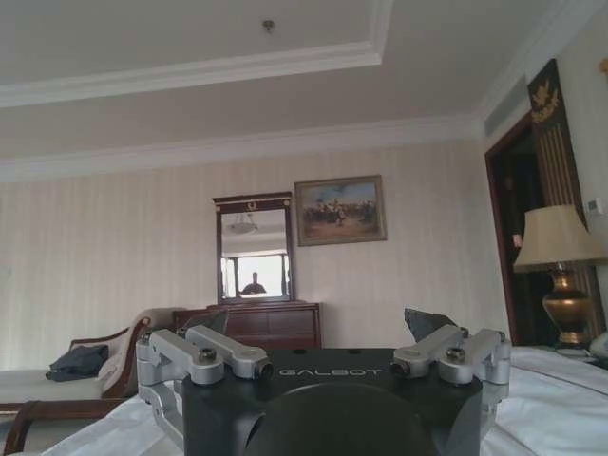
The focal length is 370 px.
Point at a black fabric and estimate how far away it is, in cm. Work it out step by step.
Position in the image: (83, 361)
Opposite edges: (50, 366), (107, 358)
Apparent size = sqrt((107 - 50)**2 + (366 - 358)**2) = 58 px
Actual size ~ 43.0 cm
Depth = focal length * actual size / apparent size = 370 * 43.0 / 58 = 274.3 cm
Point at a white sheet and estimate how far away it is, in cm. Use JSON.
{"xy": [554, 412], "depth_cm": 72.6}
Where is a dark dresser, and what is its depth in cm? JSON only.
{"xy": [267, 325], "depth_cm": 285.4}
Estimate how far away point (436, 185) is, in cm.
337.9
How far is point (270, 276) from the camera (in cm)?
335.5
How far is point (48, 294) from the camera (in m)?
3.573
